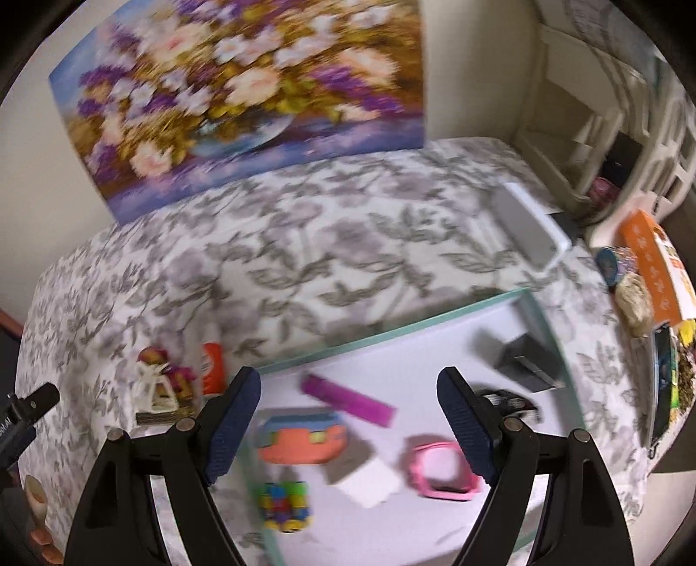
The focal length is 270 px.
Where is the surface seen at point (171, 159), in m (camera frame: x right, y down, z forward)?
(-0.277, -0.222, 0.313)

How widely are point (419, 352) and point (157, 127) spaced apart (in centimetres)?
46.7

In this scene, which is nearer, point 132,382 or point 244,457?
point 244,457

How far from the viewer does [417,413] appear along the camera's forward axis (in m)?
0.206

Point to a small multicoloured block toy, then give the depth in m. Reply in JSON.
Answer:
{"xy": [285, 505], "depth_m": 0.151}

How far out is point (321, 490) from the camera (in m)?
0.182

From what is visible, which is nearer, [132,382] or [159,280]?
[132,382]

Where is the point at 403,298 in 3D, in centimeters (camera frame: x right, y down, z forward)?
(5.5, -0.1, 25.8)

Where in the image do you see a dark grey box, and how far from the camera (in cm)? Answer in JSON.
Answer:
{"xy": [528, 361], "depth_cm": 17.6}

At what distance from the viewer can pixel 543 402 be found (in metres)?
0.192

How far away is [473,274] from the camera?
0.865 feet

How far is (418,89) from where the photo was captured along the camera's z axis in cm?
28.7

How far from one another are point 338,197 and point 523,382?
11.66 inches

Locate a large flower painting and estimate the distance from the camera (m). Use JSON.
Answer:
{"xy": [244, 96], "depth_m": 0.268}

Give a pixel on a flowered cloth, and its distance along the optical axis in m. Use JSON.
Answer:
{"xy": [304, 243], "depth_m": 0.298}

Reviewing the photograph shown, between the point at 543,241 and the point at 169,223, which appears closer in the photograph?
the point at 543,241

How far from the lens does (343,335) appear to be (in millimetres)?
247

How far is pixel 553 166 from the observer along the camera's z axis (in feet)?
1.118

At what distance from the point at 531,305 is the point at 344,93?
351mm

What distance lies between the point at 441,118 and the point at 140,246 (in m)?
0.571

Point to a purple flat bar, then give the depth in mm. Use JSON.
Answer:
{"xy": [348, 399], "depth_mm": 209}

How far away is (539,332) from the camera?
0.212 metres
